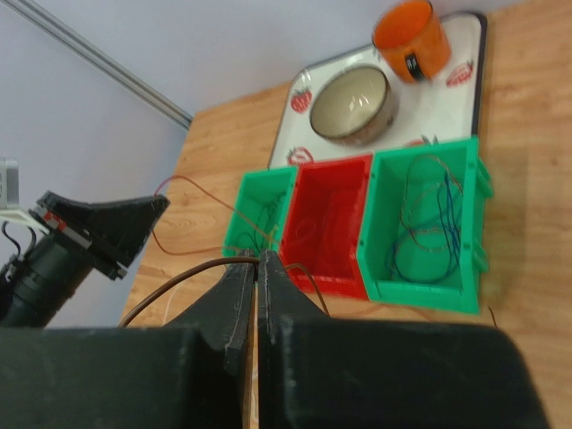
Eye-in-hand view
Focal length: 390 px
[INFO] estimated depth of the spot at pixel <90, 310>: 87 centimeters
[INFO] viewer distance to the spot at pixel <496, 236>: 45 centimeters
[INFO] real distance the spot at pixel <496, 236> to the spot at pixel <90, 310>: 84 centimeters
